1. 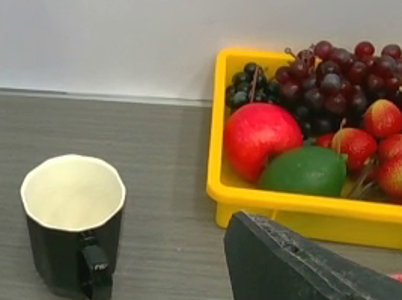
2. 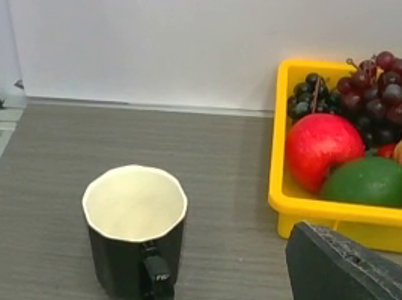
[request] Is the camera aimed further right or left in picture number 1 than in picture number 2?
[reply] right
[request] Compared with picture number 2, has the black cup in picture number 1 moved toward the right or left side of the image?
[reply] left
